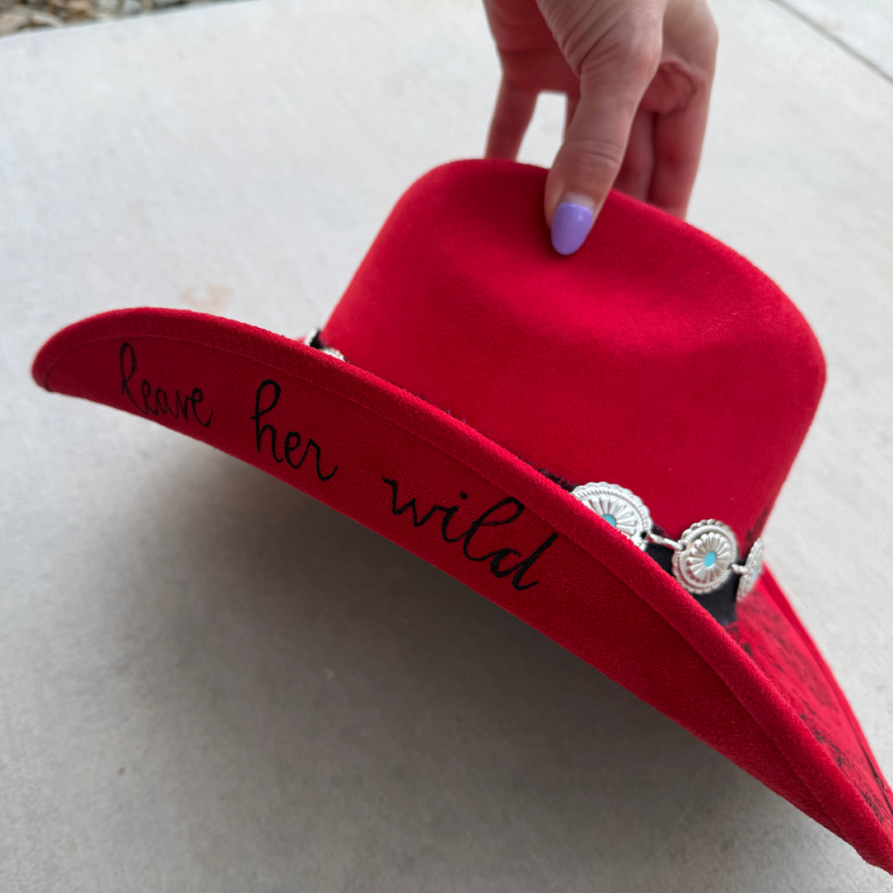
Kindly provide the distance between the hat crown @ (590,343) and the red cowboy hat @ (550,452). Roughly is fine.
About 44 mm.
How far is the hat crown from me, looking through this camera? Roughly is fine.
It's about 490 mm away.
